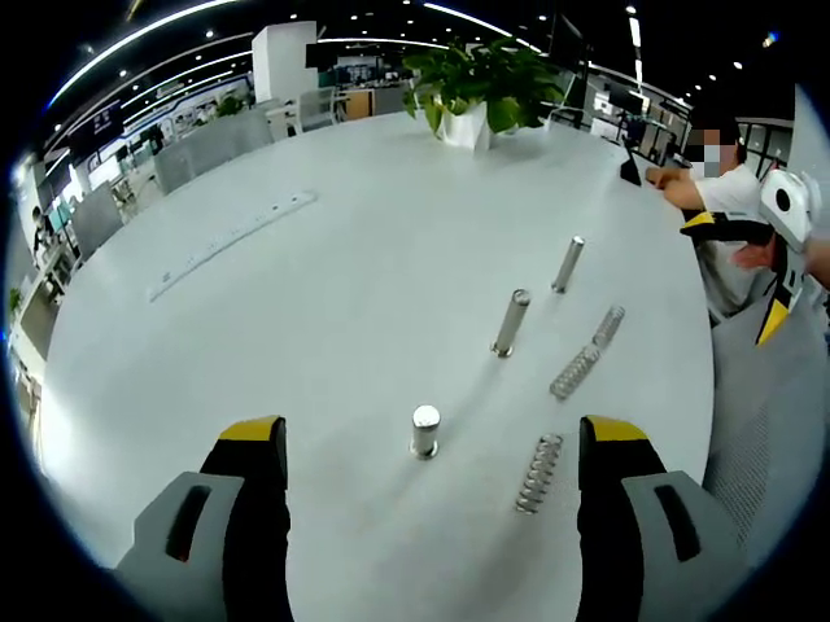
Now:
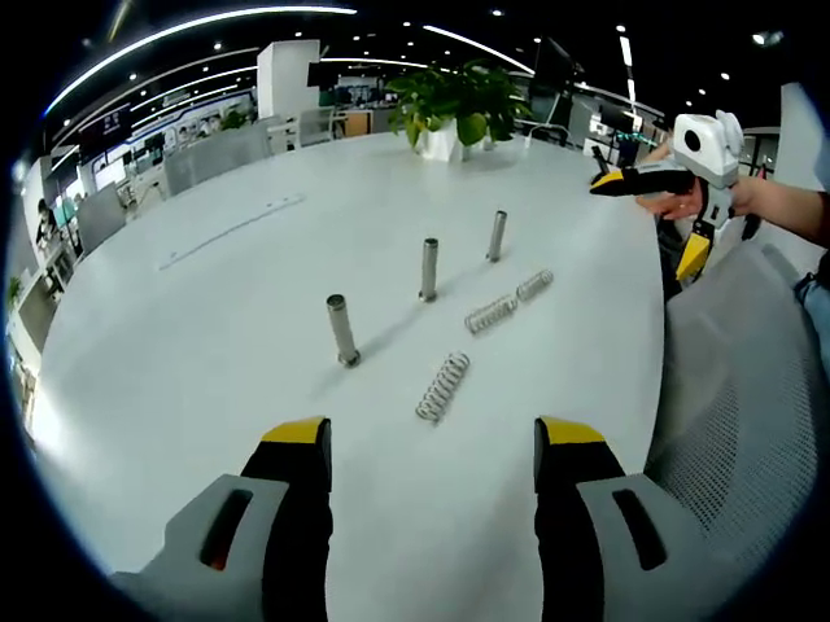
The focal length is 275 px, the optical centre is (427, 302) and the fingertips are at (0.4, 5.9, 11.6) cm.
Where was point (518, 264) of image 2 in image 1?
[585, 295]
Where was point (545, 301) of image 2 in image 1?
[618, 341]
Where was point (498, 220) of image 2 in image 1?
[573, 251]
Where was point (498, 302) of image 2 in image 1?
[580, 358]
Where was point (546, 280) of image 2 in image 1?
[618, 317]
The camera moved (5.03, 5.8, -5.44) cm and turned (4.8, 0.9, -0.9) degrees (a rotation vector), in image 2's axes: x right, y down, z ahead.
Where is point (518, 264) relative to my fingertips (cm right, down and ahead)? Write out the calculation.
In image 1: (585, 295)
Lens distortion: too large to triangulate
Depth ≈ 29.8 cm
Right of the camera ≈ 10.3 cm
Down from the camera ≈ -4.2 cm
Offset = (right, down, depth) - fingertips = (10.3, -4.2, 29.8) - (0.4, 5.9, 11.6) = (9.9, -10.1, 18.2) cm
Between the fingers? no
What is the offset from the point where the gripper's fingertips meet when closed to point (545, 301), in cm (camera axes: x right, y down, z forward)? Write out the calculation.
In image 1: (618, 341)
Lens distortion: too large to triangulate
Depth ≈ 25.2 cm
Right of the camera ≈ 11.6 cm
Down from the camera ≈ -0.1 cm
Offset = (right, down, depth) - fingertips = (11.6, -0.1, 25.2) - (0.4, 5.9, 11.6) = (11.2, -6.0, 13.6) cm
Between the fingers? no
